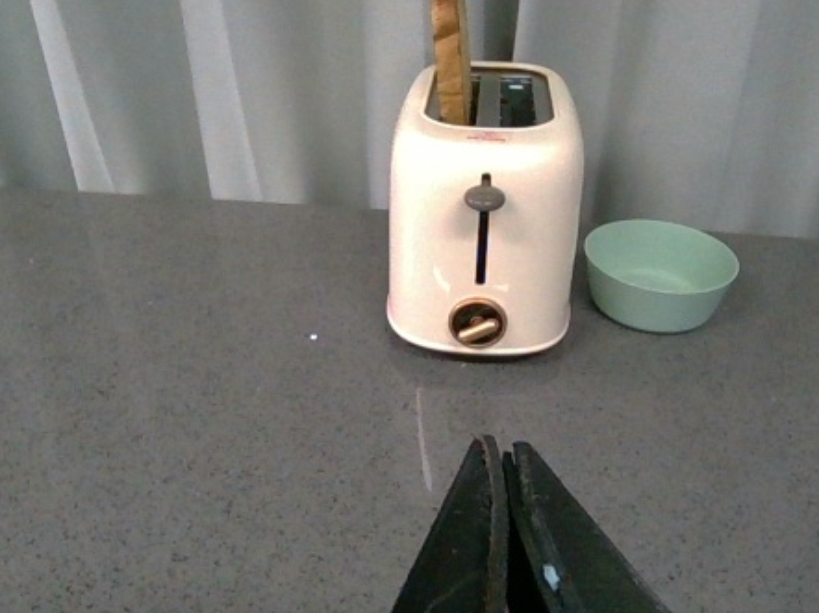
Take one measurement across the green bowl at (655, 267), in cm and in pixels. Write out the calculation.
Physical span ≈ 11.2 cm
Edge pixels: (590, 276), (736, 276)
Span in pixels = 736 − 590 = 146 px
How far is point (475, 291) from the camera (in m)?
0.488
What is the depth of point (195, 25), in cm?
67.1
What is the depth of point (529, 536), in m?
0.079
